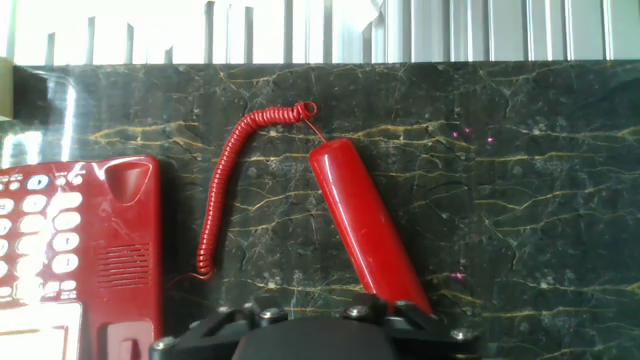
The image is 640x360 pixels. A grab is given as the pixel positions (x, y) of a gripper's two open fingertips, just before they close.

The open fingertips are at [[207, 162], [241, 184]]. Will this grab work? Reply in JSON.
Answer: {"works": true}

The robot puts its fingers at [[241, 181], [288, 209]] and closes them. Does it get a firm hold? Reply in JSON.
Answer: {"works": false, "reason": "misses"}

